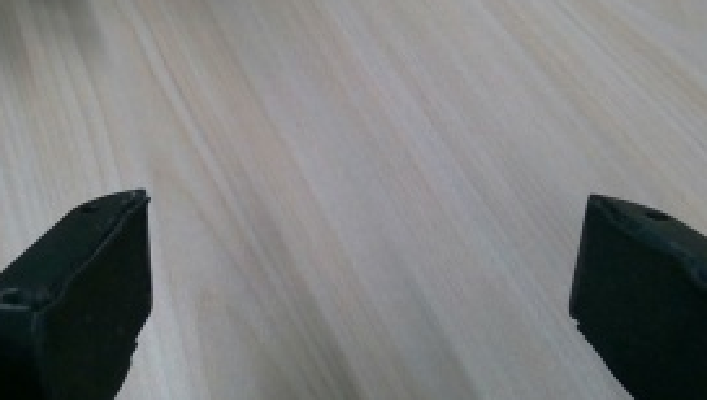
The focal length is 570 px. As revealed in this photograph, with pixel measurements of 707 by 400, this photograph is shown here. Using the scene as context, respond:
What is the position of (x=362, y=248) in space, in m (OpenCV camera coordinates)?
(0.002, 0.013, 0.154)

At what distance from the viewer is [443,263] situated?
5.99 inches

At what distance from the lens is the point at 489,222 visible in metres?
0.157

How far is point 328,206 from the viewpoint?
0.522 feet

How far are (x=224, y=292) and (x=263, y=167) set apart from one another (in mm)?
38

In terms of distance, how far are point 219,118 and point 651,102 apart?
0.129 meters

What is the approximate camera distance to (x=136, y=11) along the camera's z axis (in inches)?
7.47

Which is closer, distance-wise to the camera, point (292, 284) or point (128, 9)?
point (292, 284)

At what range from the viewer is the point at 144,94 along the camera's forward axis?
0.574ft

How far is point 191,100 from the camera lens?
174mm

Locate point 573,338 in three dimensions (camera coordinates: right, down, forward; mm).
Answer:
(53, 34, 144)

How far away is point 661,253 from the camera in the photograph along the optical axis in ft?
0.255

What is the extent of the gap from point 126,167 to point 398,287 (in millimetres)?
87

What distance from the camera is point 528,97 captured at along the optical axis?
17.4cm

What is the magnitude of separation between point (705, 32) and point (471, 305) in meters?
0.119

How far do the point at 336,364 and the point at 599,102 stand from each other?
0.109 metres

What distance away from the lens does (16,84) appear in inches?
6.97

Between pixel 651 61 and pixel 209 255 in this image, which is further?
pixel 651 61

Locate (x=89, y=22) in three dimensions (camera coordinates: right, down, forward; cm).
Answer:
(-9.2, -6.2, 18.8)

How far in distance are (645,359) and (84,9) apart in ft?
0.642
